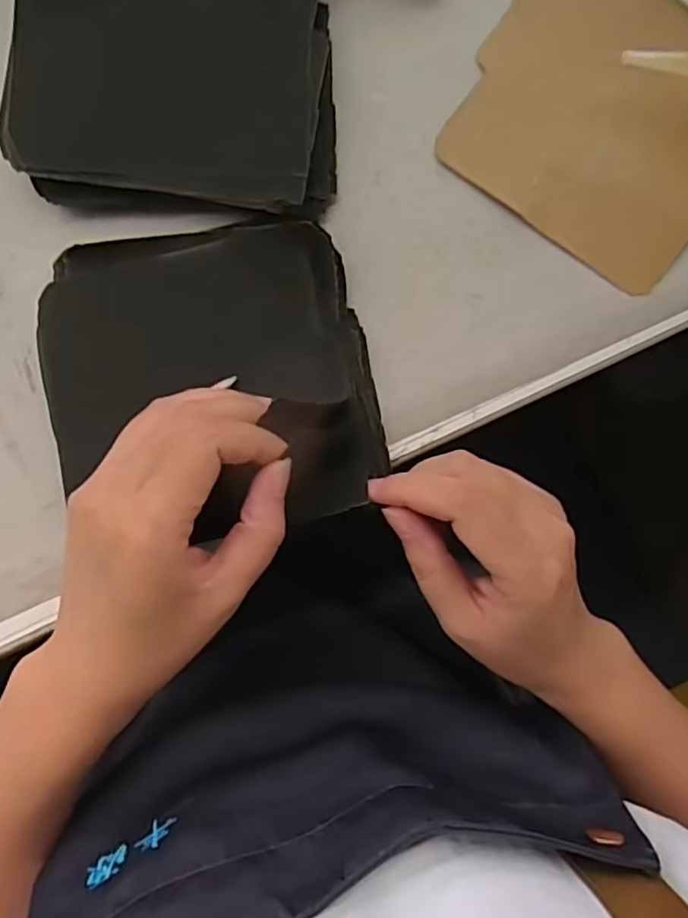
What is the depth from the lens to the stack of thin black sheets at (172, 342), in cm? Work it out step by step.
Opposite edges: (41, 377), (373, 379)
Real size across the view ≈ 15.1 cm
Apparent size = √((373 - 41)² + (379 - 377)²) = 332 px
Focal length ≈ 600 px
Depth = focal length · real size / apparent size = 600 · 15.1 / 332 = 27.3 cm
